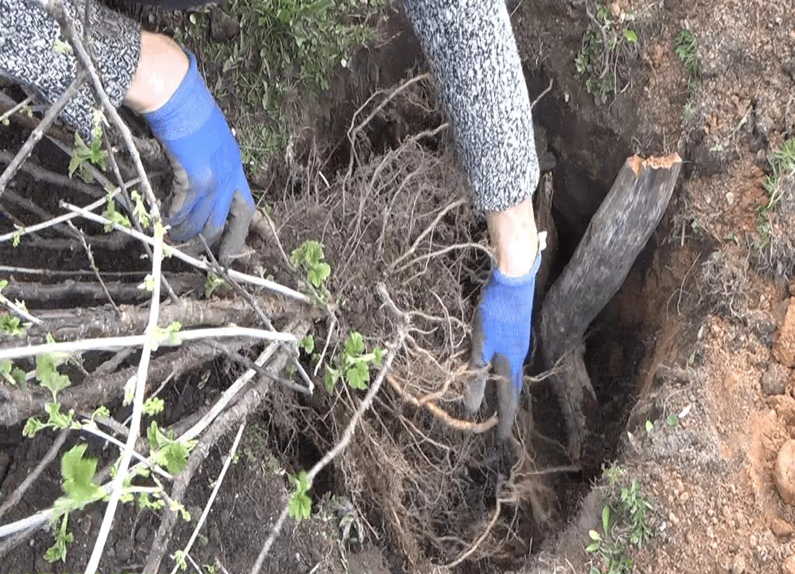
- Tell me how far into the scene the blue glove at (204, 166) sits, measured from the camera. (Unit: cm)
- 87.8 centimeters
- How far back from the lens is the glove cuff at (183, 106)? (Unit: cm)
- 85.8 centimeters
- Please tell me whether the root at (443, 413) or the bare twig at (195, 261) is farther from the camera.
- The root
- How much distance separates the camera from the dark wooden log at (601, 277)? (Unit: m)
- 1.080 meters
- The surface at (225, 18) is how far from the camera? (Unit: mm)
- 970 millimeters
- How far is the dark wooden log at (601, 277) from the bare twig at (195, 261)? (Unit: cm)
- 52.4 centimeters
